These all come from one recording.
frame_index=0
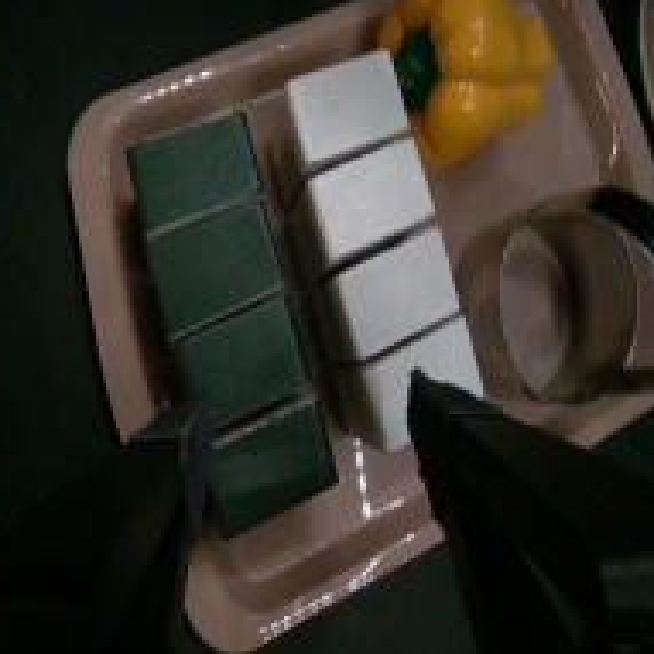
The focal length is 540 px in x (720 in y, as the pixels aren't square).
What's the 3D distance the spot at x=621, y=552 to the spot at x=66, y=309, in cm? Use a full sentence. Between the spot at x=621, y=552 and the spot at x=66, y=309, the distance is 19.0 cm.
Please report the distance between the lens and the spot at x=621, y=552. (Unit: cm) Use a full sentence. In this image, the depth of the spot at x=621, y=552 is roughly 7.4 cm.
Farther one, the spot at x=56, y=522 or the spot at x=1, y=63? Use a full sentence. Given the spot at x=56, y=522 and the spot at x=1, y=63, the farther one from the lens is the spot at x=1, y=63.
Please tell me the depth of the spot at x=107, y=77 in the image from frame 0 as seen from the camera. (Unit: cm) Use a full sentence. The spot at x=107, y=77 in the image from frame 0 is at a depth of 21.4 cm.
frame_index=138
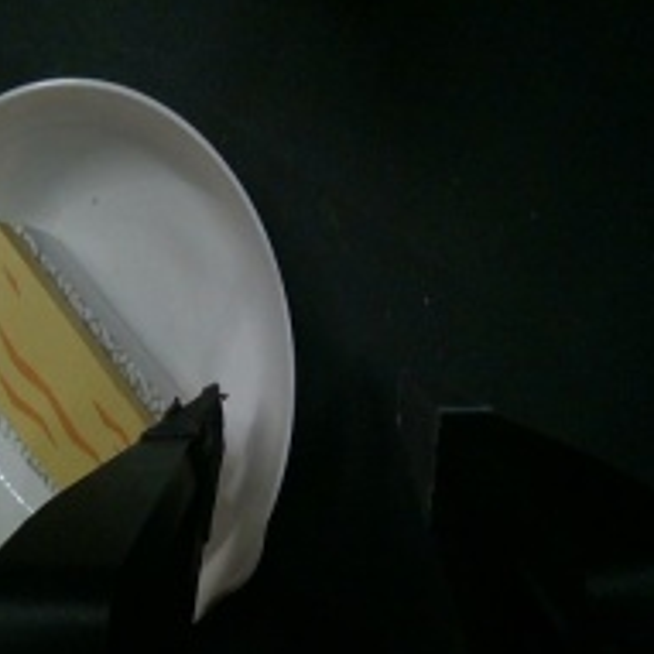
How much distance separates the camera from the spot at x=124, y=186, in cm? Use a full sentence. From where the picture was taken, the spot at x=124, y=186 is about 15.2 cm away.
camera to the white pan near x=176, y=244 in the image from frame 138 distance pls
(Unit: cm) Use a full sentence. The photo places the white pan near x=176, y=244 in the image from frame 138 at a depth of 15.4 cm.
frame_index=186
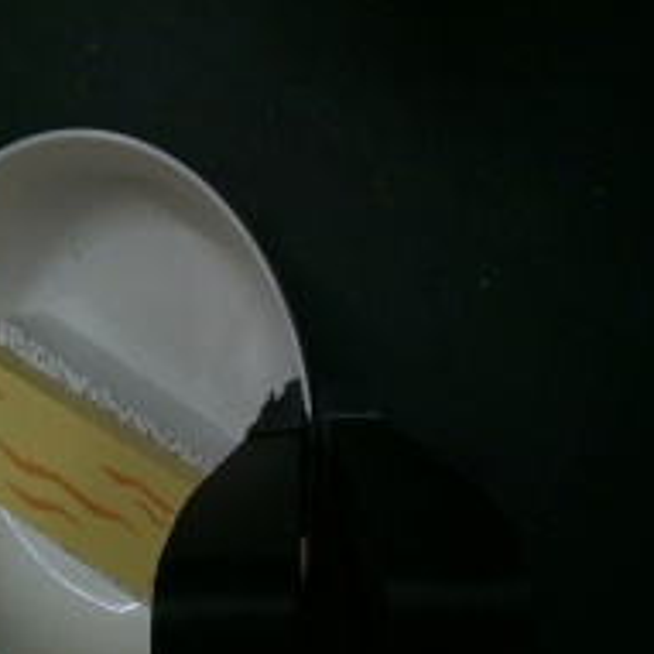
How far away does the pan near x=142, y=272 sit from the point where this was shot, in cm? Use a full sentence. The pan near x=142, y=272 is at a depth of 14.5 cm.
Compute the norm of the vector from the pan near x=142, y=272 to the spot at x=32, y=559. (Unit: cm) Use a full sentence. From the pan near x=142, y=272 to the spot at x=32, y=559 it is 7.1 cm.
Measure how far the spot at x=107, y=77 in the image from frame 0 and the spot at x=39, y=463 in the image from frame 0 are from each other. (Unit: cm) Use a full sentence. The vector from the spot at x=107, y=77 in the image from frame 0 to the spot at x=39, y=463 in the image from frame 0 has a length of 11.9 cm.
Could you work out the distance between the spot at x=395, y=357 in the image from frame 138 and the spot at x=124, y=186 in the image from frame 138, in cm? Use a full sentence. A string stretched from the spot at x=395, y=357 in the image from frame 138 to the spot at x=124, y=186 in the image from frame 138 would measure 8.7 cm.
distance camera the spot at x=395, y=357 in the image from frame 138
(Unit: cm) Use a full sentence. The camera sees the spot at x=395, y=357 in the image from frame 138 at a depth of 16.0 cm.
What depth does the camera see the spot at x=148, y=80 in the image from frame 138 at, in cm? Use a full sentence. The camera is separated from the spot at x=148, y=80 in the image from frame 138 by 15.9 cm.
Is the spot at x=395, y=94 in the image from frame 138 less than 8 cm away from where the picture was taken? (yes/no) No.
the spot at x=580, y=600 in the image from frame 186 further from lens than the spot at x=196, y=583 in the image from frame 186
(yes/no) Yes.
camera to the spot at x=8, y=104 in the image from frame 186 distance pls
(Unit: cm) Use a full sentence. The spot at x=8, y=104 in the image from frame 186 sits 15.5 cm from the camera.
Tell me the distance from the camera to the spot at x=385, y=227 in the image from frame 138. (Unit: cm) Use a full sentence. The distance between the lens and the spot at x=385, y=227 in the image from frame 138 is 16.1 cm.
